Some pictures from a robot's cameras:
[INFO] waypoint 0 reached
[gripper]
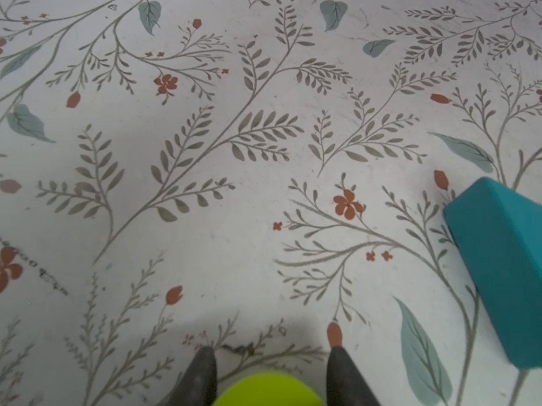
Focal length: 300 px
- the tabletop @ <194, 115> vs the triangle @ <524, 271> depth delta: 2.0 in.
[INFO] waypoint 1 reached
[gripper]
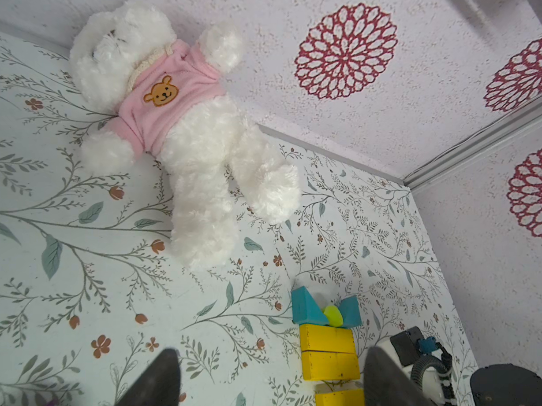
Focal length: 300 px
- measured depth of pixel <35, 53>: 14.0 in.
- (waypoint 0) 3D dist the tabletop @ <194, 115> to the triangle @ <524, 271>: 5.5 in.
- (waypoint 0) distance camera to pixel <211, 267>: 4.3 in.
